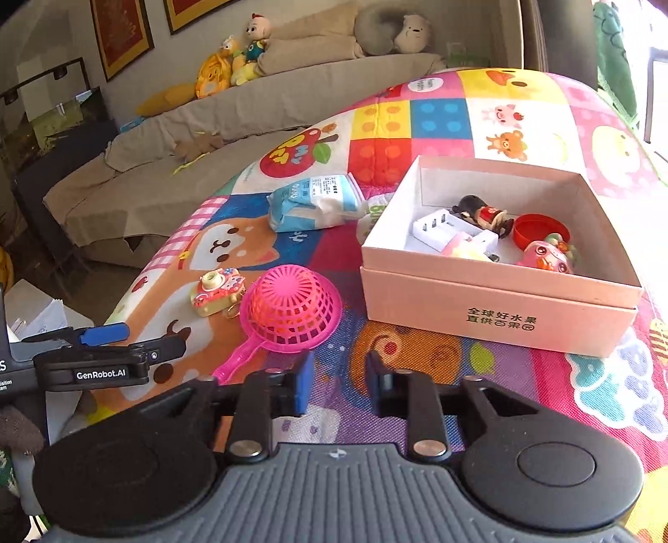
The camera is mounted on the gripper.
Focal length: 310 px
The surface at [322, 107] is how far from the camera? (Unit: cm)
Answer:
113.6
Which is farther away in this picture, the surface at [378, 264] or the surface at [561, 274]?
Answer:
surface at [378, 264]
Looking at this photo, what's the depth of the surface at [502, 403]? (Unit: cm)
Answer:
7.6
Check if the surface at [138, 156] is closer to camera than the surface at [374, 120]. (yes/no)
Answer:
no
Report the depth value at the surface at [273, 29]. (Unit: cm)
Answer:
110.2
